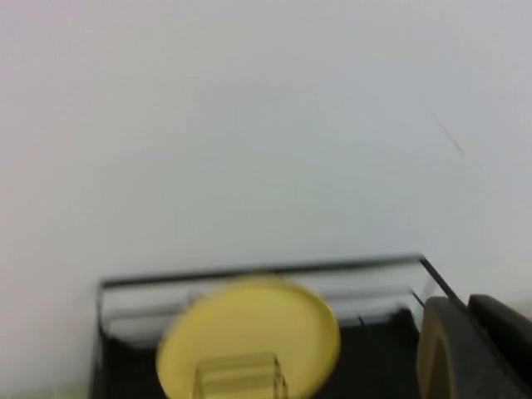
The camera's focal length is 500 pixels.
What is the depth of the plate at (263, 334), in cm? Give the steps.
Real span ≈ 19.3 cm
Edges: (164, 337), (339, 337)
Span in the image = 339 − 164 = 175 px
Depth = focal length × real span / span in the image = 500 × 19.3 / 175 = 55.1 cm
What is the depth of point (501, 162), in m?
0.66
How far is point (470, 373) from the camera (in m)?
0.08
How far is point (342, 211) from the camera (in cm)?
63.1
